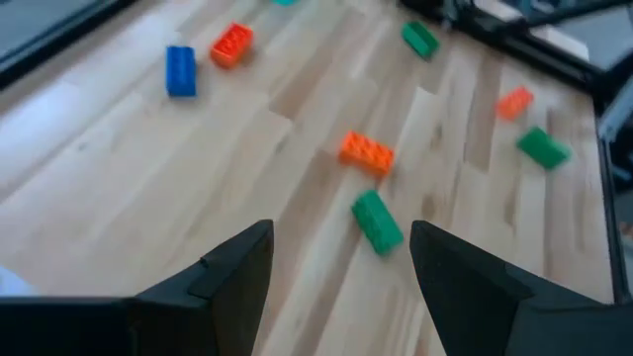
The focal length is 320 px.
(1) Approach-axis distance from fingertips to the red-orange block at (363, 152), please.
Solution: 26.8 cm along the approach axis.
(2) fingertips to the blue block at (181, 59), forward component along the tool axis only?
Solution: It's 30.7 cm.
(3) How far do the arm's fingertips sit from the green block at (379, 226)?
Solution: That's about 22.3 cm.
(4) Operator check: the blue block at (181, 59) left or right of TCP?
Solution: Left, judging by the image.
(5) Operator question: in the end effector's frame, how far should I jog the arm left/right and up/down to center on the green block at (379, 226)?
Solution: The sideways and vertical offset from the gripper's axis to the green block at (379, 226) is 5.1 cm right and 10.0 cm down.
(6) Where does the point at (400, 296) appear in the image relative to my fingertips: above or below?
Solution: The point at (400, 296) appears below the fingertips in the image.
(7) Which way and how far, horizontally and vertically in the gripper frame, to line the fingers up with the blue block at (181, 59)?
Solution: The alignment correction needed for the blue block at (181, 59) in the gripper frame is 17.4 cm left and 6.1 cm up.
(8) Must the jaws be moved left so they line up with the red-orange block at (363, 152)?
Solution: No
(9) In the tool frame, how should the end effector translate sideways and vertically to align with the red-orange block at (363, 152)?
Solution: The gripper should go 4.1 cm right and 4.2 cm down.
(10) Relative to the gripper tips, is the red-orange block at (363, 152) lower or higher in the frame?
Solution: The red-orange block at (363, 152) is higher in the frame.
